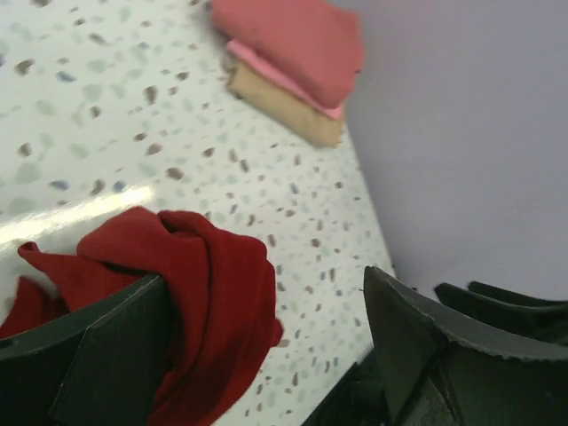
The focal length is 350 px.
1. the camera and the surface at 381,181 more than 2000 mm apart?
nope
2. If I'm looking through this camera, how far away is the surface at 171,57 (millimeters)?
~456 mm
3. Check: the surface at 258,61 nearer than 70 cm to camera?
yep
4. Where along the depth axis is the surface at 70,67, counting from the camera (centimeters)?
~36.8 cm
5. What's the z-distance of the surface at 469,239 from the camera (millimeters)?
~676 mm
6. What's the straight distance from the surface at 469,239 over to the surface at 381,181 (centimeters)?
~21.4 cm
